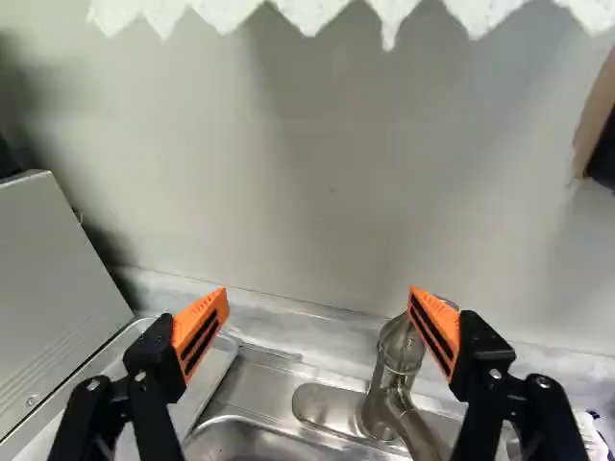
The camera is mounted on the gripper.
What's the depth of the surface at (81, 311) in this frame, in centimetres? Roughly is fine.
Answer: 36 cm.
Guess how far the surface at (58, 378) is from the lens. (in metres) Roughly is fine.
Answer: 0.34 m.
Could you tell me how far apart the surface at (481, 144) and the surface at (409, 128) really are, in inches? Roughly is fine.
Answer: 3 in.
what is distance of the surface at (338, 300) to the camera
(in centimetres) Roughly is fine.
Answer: 38 cm.
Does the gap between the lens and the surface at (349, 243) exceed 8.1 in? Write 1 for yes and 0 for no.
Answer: 1
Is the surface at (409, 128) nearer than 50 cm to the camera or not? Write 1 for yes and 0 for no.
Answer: 1
